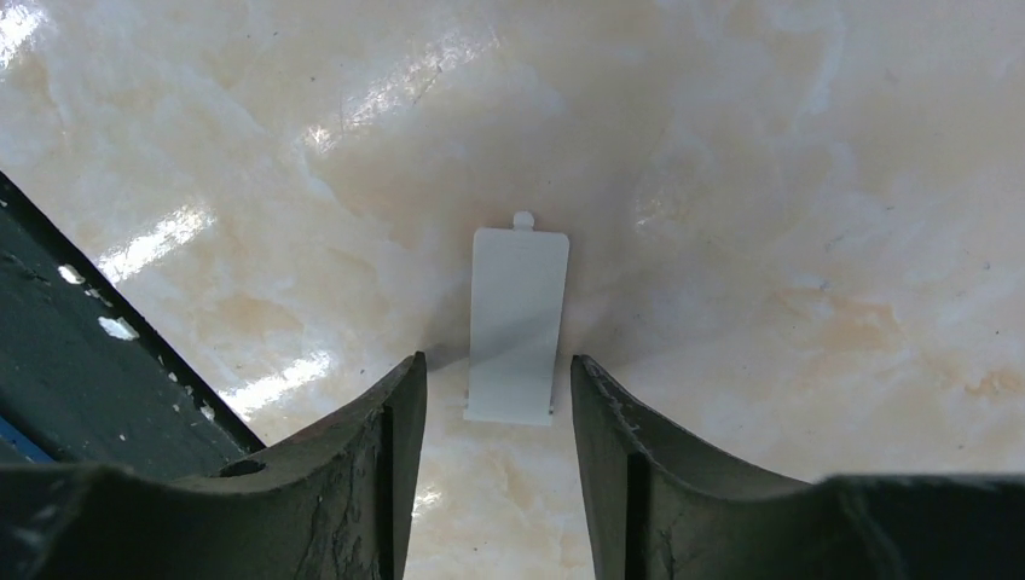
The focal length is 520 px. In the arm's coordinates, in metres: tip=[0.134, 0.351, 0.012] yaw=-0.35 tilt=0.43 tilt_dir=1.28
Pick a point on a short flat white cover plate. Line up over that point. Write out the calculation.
Short flat white cover plate: at (516, 320)
Going straight down, the gripper lands at: (499, 362)
Error right in the image ≈ 0.006 m
Error up in the image ≈ 0.014 m
Image right, in the arm's axes = (cos(yaw), sin(yaw)) = (cos(-0.35), sin(-0.35)) = (0.939, -0.343)
Image up, in the arm's axes = (-sin(yaw), cos(yaw)) = (0.343, 0.939)
Move = error right × image right + error up × image up = 0.006 × (0.939, -0.343) + 0.014 × (0.343, 0.939) = (0.010, 0.011) m
New position = tip + move = (0.134, 0.351) + (0.010, 0.011) = (0.144, 0.362) m
Distance to move = √(0.010² + 0.011²) = 0.015 m
Lined up already (within 0.02 m)? 0.015 < 0.02, so yes
